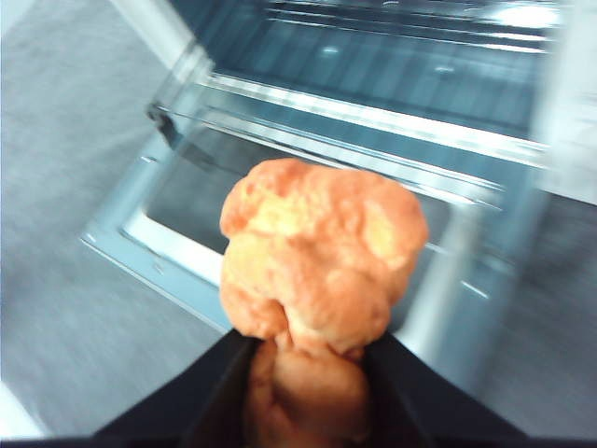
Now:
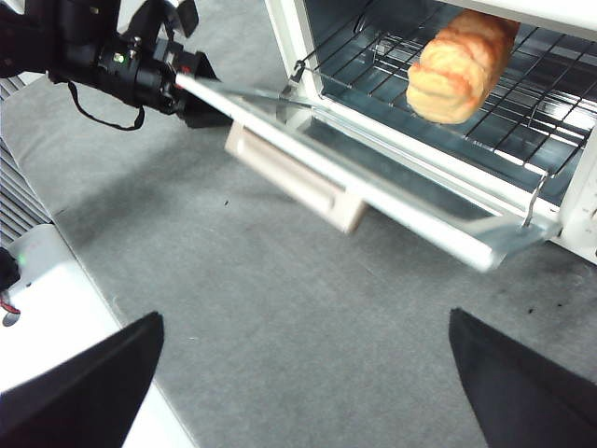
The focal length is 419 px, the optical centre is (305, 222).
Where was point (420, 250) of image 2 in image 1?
hidden
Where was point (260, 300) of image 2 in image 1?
hidden
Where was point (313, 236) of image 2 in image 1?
hidden
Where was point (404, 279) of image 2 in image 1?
hidden
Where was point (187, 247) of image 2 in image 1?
[105, 314]
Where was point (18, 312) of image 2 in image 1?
out of view
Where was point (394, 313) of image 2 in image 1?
hidden
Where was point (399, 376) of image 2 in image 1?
hidden
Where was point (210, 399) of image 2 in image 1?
out of view
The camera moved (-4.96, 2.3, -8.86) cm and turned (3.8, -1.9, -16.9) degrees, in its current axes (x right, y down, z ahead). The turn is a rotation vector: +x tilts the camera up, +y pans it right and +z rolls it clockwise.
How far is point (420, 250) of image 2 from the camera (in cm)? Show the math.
Same point in image 1: hidden, so can't triangulate
Depth by eye ≈ 38.2 cm
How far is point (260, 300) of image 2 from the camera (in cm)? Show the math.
Same point in image 1: hidden, so can't triangulate
Depth by eye ≈ 38.8 cm
